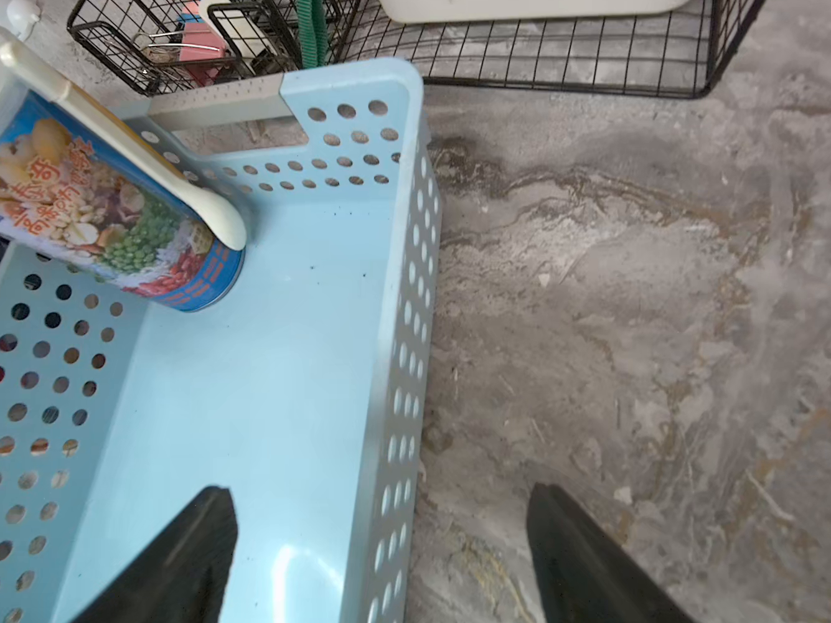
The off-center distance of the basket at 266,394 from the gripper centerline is 68 millimetres to the left.
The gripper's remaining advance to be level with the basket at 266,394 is 115 millimetres.
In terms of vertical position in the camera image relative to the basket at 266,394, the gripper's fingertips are further down.
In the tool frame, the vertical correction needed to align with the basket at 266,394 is 73 millimetres down.
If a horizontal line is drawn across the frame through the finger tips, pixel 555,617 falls below it.
